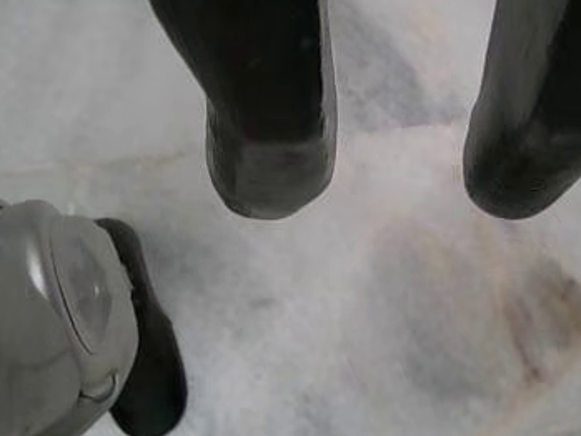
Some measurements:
How far from the camera would you say the spot at pixel (363, 386) is? Measure in mm. Leave out the unit. 600
How far is the spot at pixel (368, 435) from the spot at pixel (102, 152)? Measure in mm. Leave out the unit. 350
In this picture, how far from the camera is the spot at pixel (403, 333)? Measure in mm. Leave out the unit. 610
What's the z-distance of the spot at pixel (102, 152) from the camera? Measure in mm. Leave out the unit. 605
how far away is the spot at pixel (368, 435) from the camera in this shot
Measure in mm. Leave out the unit. 594
